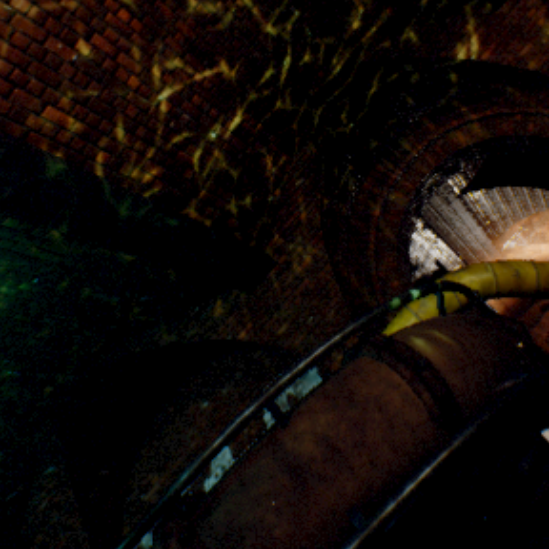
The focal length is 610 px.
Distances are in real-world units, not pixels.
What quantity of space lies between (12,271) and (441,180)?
612 cm

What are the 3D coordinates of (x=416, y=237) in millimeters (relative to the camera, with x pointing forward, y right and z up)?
(11604, 2721, 762)

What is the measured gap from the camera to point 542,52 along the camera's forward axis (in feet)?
25.1

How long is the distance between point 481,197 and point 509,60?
4968 mm

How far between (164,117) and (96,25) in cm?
121

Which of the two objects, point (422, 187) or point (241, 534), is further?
point (422, 187)

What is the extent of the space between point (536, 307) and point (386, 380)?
2144 centimetres

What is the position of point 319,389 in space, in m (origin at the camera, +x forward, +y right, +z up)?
(4.84, 0.35, -0.82)

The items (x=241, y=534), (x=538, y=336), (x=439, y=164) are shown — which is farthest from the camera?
(x=538, y=336)

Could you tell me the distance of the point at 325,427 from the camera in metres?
4.54

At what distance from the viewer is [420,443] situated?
14.9 feet

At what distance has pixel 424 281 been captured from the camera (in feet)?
41.3

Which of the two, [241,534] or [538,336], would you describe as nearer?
[241,534]

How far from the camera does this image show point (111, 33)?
4798 millimetres

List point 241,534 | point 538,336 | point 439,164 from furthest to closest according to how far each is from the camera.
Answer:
1. point 538,336
2. point 439,164
3. point 241,534

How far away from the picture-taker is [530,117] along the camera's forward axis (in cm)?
811

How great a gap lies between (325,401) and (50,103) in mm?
3114

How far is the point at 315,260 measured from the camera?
838 cm

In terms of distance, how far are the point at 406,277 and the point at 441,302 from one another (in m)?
3.52

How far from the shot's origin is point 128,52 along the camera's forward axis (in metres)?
5.02

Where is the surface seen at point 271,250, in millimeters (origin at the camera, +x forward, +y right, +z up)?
(8239, -24, 369)

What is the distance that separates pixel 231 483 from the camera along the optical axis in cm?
469
